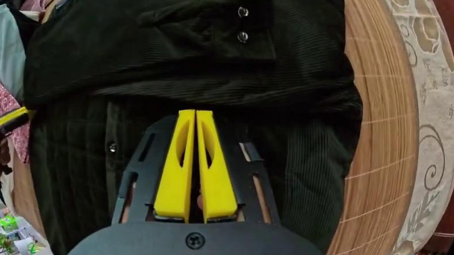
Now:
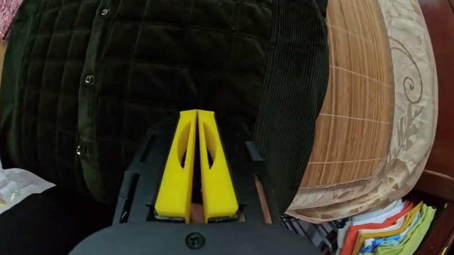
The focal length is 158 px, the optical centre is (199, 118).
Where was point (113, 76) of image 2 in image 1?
out of view
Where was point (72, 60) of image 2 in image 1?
hidden
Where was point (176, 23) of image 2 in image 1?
hidden
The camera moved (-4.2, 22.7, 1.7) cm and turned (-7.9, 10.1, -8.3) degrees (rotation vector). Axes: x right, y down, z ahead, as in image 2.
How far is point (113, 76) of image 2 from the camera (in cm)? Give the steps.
In image 1: out of view, so can't triangulate
Depth by eye ≈ 17.4 cm
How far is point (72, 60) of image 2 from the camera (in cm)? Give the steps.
In image 1: hidden, so can't triangulate
Depth by eye ≈ 17.6 cm
